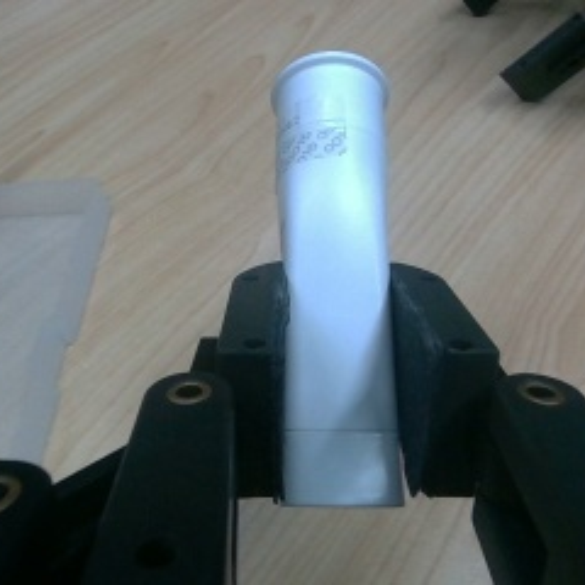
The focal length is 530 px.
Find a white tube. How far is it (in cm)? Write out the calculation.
Location: (335, 271)
Edges: (334, 52), (342, 505)
Span in pixels = √((342 − 334)² + (505 − 52)²) = 453 px
True span ≈ 8.7 cm
Distance from the camera = focal length × true span ÷ span in pixels = 530 × 8.7 ÷ 453 = 10.2 cm
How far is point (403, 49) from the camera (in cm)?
29.6
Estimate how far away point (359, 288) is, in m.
0.095
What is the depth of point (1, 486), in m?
0.061
